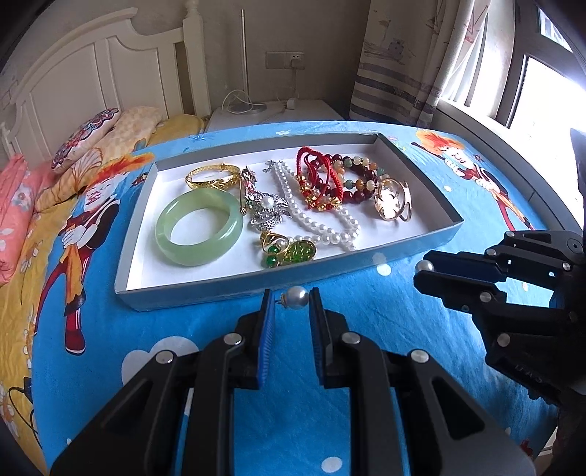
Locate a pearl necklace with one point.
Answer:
(315, 220)

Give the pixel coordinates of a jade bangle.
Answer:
[200,227]

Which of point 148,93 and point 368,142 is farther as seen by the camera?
point 148,93

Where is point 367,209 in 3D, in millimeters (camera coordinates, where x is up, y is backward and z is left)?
(31, -211, -74)

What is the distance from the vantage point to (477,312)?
0.084 meters

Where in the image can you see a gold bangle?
(212,177)

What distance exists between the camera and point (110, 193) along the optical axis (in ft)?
0.772

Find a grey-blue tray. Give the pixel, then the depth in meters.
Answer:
(234, 289), 0.142 meters

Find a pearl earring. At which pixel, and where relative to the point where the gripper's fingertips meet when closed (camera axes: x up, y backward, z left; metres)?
(297, 297), offset (0.004, 0.009, -0.003)

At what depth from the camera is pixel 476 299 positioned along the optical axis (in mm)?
87

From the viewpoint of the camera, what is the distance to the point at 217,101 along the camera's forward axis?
84.6cm

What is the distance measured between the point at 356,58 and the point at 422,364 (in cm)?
119.3

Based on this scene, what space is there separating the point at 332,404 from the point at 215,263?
13.3 centimetres

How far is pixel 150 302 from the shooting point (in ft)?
0.431

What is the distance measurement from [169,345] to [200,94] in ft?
3.305

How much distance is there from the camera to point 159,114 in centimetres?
75.5

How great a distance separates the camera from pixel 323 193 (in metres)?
0.203

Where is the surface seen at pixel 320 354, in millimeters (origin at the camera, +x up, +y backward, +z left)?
(-42, -77, -11)

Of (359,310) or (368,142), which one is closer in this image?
(359,310)

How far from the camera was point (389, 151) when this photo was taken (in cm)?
25.5

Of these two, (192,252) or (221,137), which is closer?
(192,252)

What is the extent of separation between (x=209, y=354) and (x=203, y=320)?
8.1cm

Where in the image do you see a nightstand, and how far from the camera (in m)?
(271, 114), 0.765 m
